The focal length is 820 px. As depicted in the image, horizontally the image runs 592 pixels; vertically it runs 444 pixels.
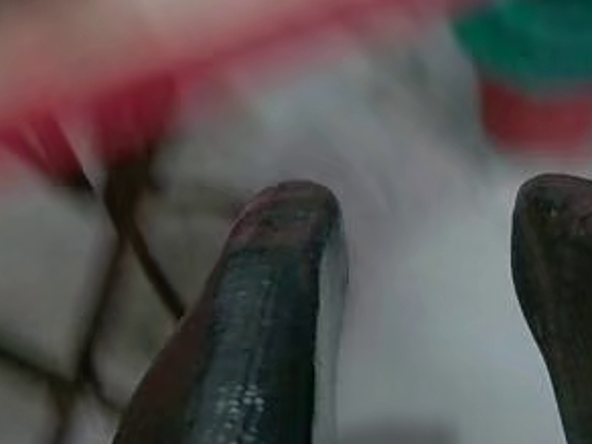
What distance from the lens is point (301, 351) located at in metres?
0.064

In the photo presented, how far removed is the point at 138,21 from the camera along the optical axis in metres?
0.209

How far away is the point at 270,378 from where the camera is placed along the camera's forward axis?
6.2 cm

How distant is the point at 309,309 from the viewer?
0.224 ft

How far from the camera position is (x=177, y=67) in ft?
0.666

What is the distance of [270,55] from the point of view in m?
0.215

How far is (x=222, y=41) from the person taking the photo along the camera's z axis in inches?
8.09

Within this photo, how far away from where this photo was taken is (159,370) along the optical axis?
2.63 inches

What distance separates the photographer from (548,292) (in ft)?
0.286

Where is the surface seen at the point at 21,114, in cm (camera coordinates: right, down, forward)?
(-6.4, -2.5, 18.9)
